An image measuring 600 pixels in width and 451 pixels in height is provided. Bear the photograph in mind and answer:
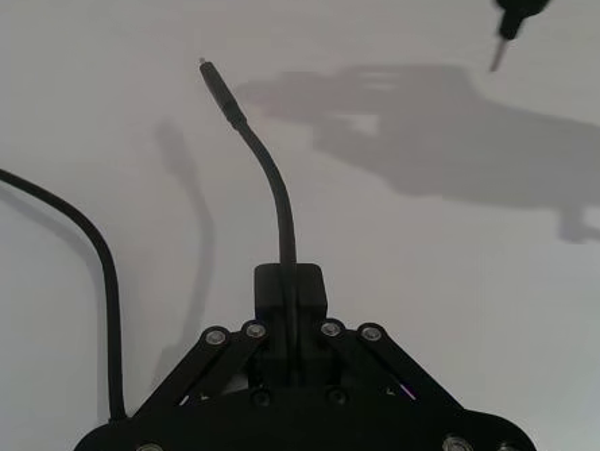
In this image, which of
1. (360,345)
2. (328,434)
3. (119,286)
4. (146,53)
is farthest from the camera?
(146,53)

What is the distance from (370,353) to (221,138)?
0.156 m

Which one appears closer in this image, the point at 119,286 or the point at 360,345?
the point at 360,345

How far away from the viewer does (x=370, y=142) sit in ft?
0.911

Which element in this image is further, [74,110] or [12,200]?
[74,110]

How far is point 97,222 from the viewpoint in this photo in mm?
220

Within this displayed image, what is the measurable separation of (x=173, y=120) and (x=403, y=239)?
130 mm

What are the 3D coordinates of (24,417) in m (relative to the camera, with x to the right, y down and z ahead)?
(-0.089, 0.062, 0.165)

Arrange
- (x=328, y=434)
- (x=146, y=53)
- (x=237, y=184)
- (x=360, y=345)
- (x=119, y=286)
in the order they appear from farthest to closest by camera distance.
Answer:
1. (x=146, y=53)
2. (x=237, y=184)
3. (x=119, y=286)
4. (x=360, y=345)
5. (x=328, y=434)

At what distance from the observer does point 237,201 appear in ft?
0.791

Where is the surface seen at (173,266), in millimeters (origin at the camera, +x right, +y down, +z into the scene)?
(-52, 17, 214)

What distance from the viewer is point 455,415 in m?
0.109

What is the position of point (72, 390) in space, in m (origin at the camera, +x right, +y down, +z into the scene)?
(-0.077, 0.056, 0.174)

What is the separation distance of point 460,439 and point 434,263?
0.133 meters

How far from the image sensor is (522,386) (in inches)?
7.84

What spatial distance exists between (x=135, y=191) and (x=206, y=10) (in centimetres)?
17.2

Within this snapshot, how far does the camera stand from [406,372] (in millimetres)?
139

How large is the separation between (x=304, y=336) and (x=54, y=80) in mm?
209

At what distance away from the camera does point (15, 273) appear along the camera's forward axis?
0.645 ft

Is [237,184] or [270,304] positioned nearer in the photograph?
[270,304]

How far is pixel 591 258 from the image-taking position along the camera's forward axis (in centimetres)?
24.0

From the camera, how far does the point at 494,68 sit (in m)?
0.333

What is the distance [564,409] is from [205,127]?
19.9 centimetres
